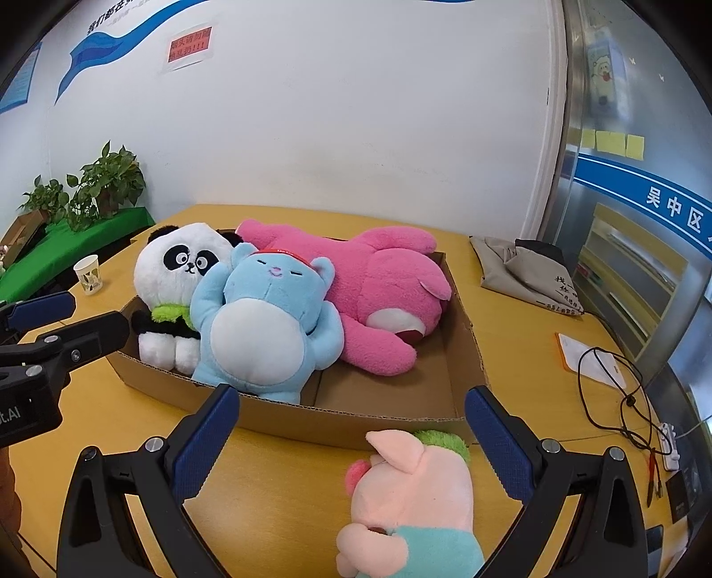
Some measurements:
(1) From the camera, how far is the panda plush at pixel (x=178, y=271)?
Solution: 266 millimetres
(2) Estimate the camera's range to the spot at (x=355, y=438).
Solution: 231 millimetres
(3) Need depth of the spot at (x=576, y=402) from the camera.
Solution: 303 millimetres
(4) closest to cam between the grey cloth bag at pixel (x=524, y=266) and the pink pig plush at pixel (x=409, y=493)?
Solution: the pink pig plush
